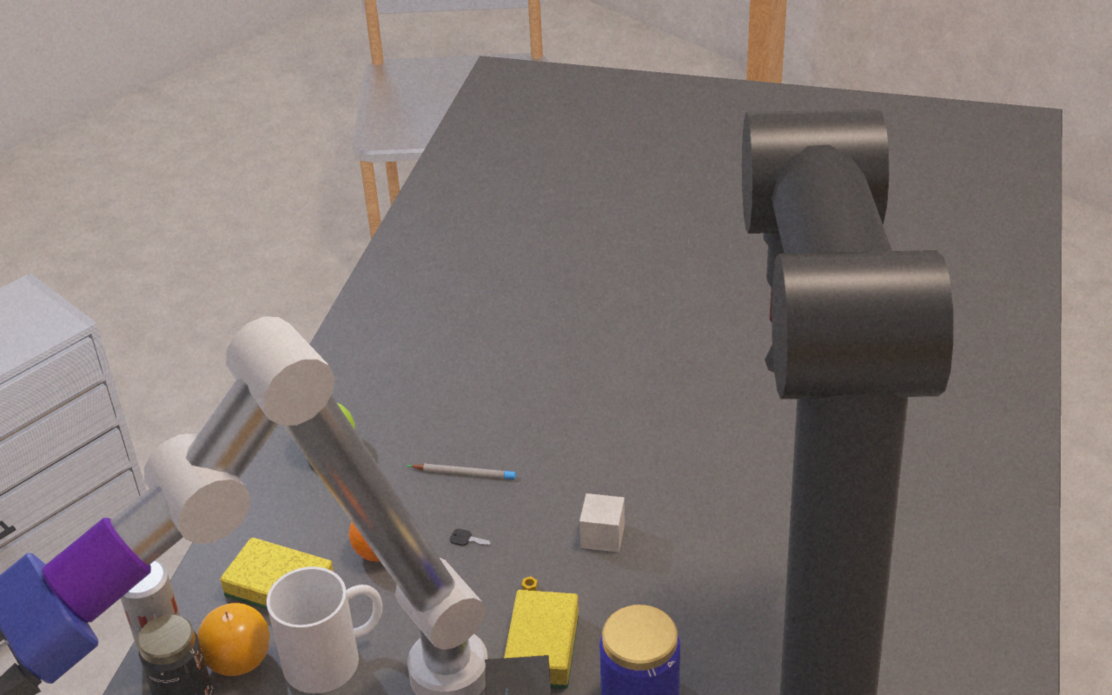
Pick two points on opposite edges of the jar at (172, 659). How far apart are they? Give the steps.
Real size ≈ 6.0 cm
Edges: (142, 668), (201, 651)
Size in the image = sqrt((201 - 142)^2 + (668 - 651)^2) = 61 px
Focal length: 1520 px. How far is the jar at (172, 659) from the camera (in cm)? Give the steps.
Distance from the camera = focal length * real size / size in the image = 1520 * 6.0 / 61 = 149.5 cm
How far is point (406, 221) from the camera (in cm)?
229.5
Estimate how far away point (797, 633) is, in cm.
126.7
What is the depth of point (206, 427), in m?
1.260
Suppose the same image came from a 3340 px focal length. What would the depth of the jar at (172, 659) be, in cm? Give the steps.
Distance from the camera = focal length * real size / size in the image = 3340 * 6.0 / 61 = 328.5 cm
